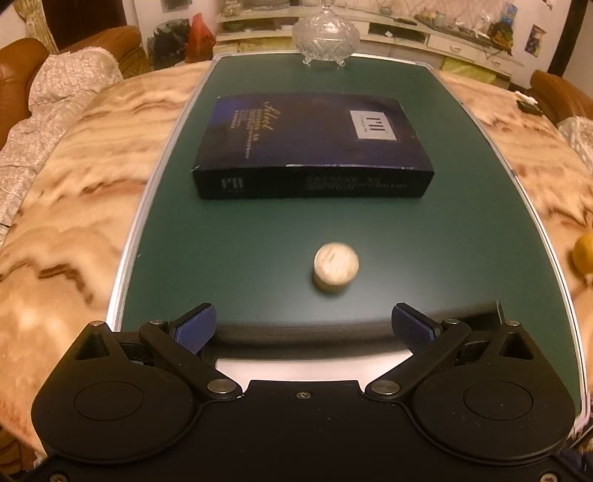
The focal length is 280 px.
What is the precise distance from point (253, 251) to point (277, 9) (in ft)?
6.353

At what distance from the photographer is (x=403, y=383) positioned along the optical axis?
0.061 m

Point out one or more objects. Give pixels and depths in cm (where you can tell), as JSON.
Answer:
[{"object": "pale lid", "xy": [336, 269], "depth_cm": 25.5}, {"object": "yellow fruit", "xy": [584, 254]}, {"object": "dark blue book-shaped box", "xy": [315, 148], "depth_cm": 30.6}, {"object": "green table mat", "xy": [259, 237], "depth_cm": 29.9}]

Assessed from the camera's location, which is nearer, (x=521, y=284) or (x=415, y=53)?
(x=521, y=284)

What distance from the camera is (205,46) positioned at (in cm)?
151.6

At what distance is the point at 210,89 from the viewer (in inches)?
19.06

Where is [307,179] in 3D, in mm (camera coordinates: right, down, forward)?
(5, -67, 305)

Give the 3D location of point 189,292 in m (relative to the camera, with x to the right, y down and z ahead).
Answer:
(-0.115, 0.054, 0.261)

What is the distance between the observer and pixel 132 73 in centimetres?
109.0

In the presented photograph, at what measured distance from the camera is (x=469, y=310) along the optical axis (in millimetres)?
195

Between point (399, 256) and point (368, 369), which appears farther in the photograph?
point (399, 256)

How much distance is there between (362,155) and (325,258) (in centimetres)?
13.0

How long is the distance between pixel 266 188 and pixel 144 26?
227.3 centimetres

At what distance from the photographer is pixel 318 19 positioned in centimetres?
46.3

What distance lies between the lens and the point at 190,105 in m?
0.448

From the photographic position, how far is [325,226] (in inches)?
12.16

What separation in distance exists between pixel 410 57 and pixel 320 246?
2.083 metres

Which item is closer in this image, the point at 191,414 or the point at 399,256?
the point at 191,414
